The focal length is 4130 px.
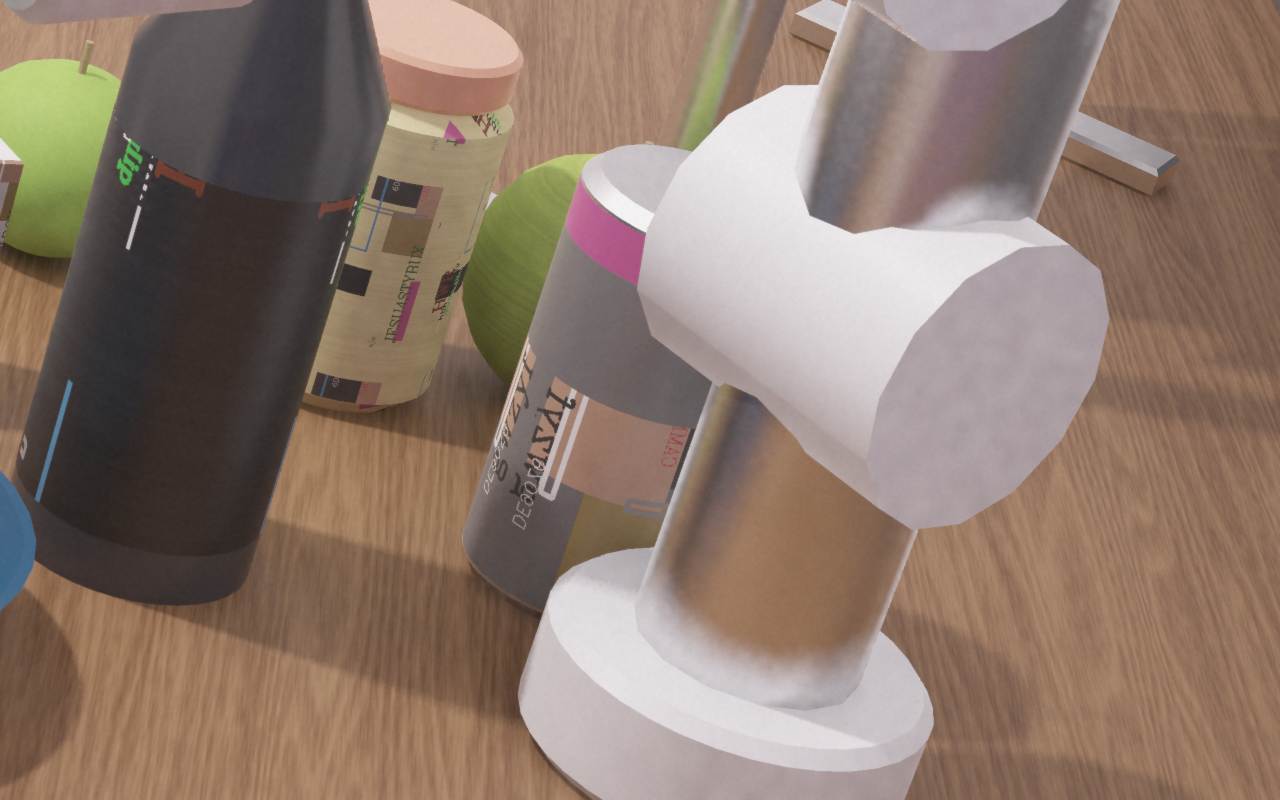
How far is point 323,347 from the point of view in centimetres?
118.9

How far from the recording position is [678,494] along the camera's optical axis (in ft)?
3.451

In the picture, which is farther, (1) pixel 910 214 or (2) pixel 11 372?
(2) pixel 11 372

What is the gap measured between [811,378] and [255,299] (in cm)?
14.4

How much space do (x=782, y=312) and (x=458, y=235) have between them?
21.0cm

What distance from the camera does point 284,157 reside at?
1016mm

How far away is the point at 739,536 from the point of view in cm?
102.9

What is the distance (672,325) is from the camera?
1.035 m

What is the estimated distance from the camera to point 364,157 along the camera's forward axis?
1.034 metres

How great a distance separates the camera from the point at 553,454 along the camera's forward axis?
1107 millimetres

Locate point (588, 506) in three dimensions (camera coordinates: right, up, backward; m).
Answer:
(-0.014, -0.029, -1.107)

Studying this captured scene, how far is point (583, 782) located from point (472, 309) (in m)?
0.229

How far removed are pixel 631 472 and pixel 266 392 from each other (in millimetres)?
108

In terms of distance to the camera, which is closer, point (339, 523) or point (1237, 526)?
point (339, 523)

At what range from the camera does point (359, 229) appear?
1174 mm

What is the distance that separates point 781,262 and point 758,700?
117 millimetres

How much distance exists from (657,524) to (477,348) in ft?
0.592

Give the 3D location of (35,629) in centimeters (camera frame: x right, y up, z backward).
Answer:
(-15.2, -5.8, -103.7)

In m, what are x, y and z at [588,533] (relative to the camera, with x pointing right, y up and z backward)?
(-0.014, -0.036, -1.110)

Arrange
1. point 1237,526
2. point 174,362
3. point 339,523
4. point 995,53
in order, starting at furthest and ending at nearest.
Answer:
point 1237,526
point 339,523
point 174,362
point 995,53

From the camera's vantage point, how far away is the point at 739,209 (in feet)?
3.318

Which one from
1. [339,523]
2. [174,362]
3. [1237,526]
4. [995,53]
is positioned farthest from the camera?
[1237,526]

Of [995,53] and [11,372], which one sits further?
[11,372]
